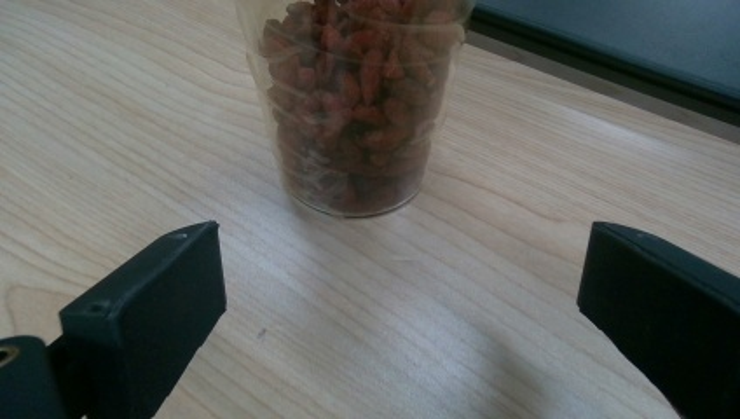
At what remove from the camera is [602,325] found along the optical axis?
84 millimetres

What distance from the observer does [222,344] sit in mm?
117

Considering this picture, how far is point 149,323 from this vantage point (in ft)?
0.203

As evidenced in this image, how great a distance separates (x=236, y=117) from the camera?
0.172m

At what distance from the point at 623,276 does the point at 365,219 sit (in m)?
0.086

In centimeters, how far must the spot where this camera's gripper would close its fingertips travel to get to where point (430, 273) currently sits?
2.8

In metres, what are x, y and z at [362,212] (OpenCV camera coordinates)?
(-0.003, 0.001, 0.141)

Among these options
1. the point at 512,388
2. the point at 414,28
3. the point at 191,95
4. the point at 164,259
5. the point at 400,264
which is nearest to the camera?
the point at 164,259

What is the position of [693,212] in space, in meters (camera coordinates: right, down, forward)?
(0.130, 0.001, 0.150)

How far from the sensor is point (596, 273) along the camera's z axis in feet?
0.278

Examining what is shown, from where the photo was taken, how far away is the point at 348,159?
0.390ft

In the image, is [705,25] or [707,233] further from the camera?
[705,25]

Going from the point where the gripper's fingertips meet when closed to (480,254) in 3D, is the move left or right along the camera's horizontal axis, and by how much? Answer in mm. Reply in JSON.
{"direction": "right", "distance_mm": 31}

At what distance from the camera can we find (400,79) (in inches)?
3.95

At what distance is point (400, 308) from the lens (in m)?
0.125

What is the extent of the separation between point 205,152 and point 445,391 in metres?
0.130

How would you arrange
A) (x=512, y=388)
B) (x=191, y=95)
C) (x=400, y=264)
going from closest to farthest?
(x=512, y=388)
(x=400, y=264)
(x=191, y=95)

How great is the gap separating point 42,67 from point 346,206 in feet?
0.580

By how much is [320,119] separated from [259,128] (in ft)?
0.236

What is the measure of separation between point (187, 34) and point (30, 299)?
0.152 meters

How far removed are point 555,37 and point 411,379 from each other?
0.177 meters

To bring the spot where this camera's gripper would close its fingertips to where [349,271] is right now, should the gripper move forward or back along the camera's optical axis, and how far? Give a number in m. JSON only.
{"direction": "forward", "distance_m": 0.019}

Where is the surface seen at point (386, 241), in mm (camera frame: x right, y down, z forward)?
(6, 12, 139)

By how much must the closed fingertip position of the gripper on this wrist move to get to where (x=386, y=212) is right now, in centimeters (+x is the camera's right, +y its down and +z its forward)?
(-0.2, -0.5, 3.2)

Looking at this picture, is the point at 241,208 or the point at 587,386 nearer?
the point at 587,386

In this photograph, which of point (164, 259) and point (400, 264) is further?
point (400, 264)

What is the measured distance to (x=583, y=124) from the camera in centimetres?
17.6
